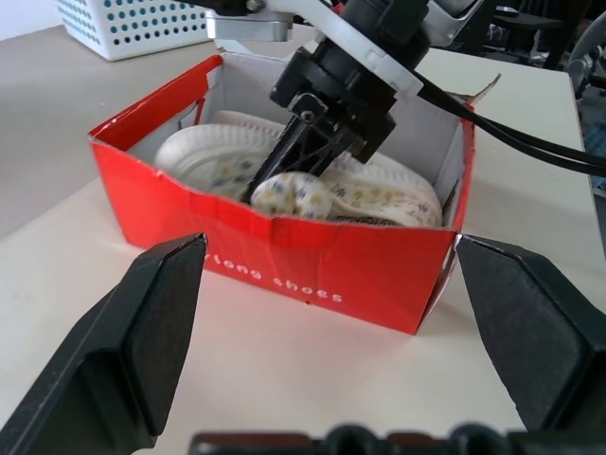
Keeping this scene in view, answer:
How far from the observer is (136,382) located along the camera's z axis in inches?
2.49

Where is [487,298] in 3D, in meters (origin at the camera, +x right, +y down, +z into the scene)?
(0.044, 0.016, 0.087)

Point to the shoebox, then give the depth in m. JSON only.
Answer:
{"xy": [284, 260], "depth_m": 0.185}

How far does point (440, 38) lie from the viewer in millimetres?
162

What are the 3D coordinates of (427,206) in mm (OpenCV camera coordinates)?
(69, -13, 204)

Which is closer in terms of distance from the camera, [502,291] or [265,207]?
[502,291]

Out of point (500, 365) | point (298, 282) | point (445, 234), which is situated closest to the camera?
point (500, 365)

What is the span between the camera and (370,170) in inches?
8.54

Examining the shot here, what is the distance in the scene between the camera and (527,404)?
0.236ft

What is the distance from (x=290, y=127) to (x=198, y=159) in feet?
0.217

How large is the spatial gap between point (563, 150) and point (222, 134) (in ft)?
0.638

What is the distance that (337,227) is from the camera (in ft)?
0.522

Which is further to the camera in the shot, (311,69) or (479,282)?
(311,69)

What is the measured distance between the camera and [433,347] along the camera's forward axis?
184 millimetres

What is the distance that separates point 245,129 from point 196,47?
33.0cm

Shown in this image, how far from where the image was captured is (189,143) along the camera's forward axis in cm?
22.0

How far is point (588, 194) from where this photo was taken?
0.302 m

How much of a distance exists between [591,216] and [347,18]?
0.250 meters
